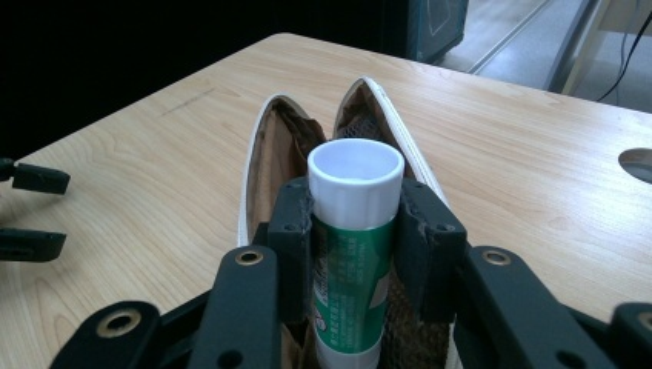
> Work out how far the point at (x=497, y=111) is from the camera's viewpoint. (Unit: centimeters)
roughly 35.9 centimeters
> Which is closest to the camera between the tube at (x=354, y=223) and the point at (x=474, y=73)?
the tube at (x=354, y=223)
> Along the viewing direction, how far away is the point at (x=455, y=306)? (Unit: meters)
roughly 0.076 meters
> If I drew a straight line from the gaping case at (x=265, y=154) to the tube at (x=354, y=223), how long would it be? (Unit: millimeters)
roughly 113 millimeters
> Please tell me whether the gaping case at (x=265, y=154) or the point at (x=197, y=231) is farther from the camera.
the point at (x=197, y=231)
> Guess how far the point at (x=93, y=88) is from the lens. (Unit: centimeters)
roughly 91.5 centimeters
